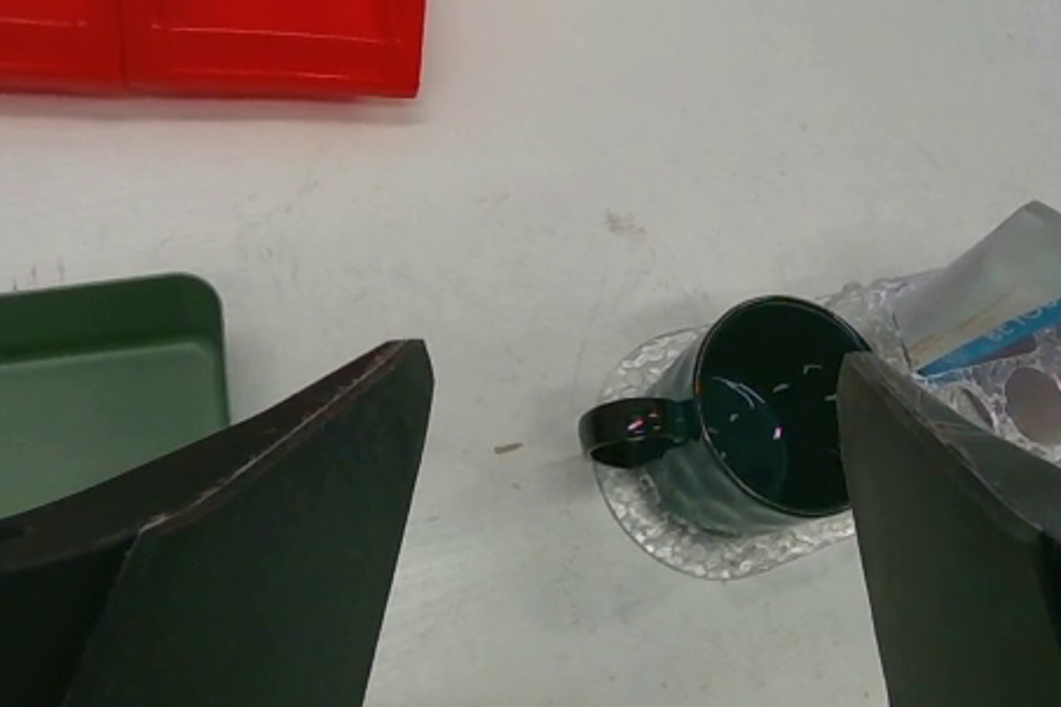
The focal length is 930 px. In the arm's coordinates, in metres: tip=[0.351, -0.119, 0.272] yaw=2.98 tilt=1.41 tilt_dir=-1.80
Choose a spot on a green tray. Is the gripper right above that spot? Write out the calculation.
Green tray: at (52, 392)
Going straight down, the gripper lands at: (417, 604)
Offset right in the image ≈ -0.145 m
Offset up in the image ≈ 0.064 m
Image right, in the arm's axes = (cos(yaw), sin(yaw)) = (cos(2.98), sin(2.98)) = (-0.987, 0.161)
Image up, in the arm's axes = (-sin(yaw), cos(yaw)) = (-0.161, -0.987)
Move = offset right * image right + offset up * image up = -0.145 * (-0.987, 0.161) + 0.064 * (-0.161, -0.987) = (0.133, -0.087) m
Target = tip + move = (0.351, -0.119) + (0.133, -0.087) = (0.484, -0.206) m
Distance to move = sqrt(0.133^2 + (-0.087)^2) = 0.159 m
Lined up (within 0.02 m)? 0.159 >= 0.02, so no
